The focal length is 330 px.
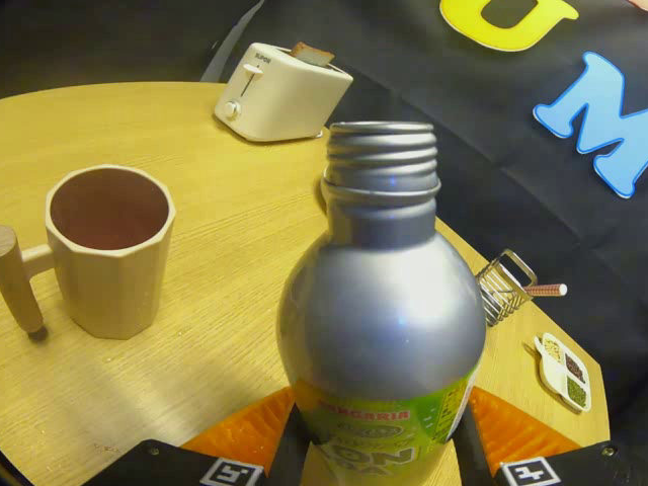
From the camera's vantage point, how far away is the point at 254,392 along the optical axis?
0.218m

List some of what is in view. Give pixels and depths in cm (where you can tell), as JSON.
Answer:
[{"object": "counter", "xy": [185, 365], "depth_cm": 21.5}, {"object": "bottle", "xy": [381, 324], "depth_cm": 7.2}, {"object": "cup", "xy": [109, 251]}, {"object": "toaster", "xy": [281, 91], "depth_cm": 45.1}]

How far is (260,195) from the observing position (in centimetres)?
42.9

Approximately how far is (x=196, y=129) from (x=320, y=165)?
0.234 meters

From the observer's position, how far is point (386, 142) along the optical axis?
0.230 ft

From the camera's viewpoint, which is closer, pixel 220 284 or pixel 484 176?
pixel 220 284

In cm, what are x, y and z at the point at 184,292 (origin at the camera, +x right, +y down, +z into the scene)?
(-12.2, 4.6, 26.7)

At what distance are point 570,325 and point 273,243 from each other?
0.732 m

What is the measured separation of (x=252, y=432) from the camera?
0.099 m

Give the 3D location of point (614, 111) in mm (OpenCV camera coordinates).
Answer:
(606, -350, 458)

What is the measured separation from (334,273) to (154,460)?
86mm

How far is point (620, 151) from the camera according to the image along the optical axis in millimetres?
476

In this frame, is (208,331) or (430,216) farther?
(208,331)

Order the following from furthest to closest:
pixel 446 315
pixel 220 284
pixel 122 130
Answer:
pixel 122 130 > pixel 220 284 > pixel 446 315

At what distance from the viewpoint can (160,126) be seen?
0.478 m

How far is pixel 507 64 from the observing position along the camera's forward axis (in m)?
0.562

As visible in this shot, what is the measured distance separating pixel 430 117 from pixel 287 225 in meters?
0.516

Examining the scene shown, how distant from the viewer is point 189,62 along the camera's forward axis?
875mm
